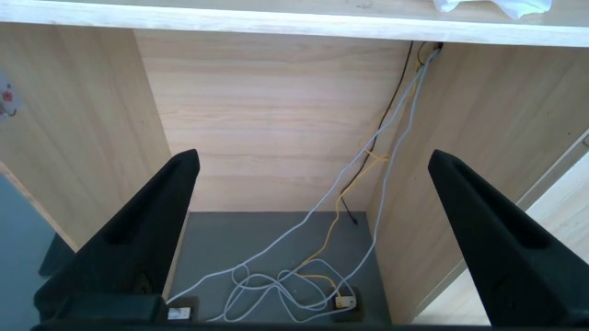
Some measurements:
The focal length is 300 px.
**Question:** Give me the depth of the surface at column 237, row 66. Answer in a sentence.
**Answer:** It's 0.833 m away.

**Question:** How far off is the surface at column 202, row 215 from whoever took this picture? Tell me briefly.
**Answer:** Close to 1.252 m.

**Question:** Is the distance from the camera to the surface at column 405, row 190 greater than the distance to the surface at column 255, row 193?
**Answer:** no

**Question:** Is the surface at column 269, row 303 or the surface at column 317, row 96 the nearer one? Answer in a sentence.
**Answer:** Pretty sure it's the surface at column 317, row 96.

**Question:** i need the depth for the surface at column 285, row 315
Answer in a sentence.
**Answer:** The camera is 1.045 m from the surface at column 285, row 315.

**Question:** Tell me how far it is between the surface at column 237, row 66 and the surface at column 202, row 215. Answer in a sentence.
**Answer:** I get 0.649 m.

